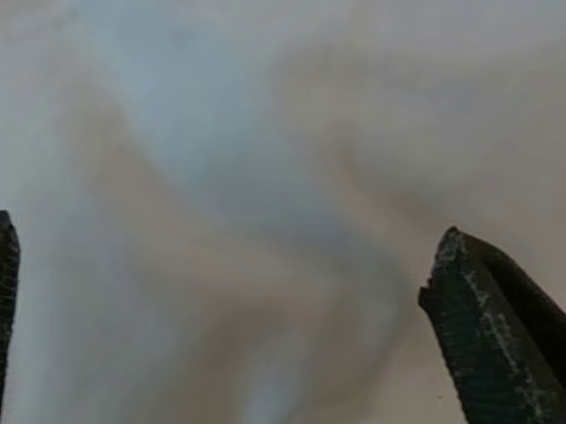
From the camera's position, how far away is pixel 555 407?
89 millimetres

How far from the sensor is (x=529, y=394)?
0.307ft

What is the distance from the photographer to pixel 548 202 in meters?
0.190

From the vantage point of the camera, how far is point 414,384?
0.183m
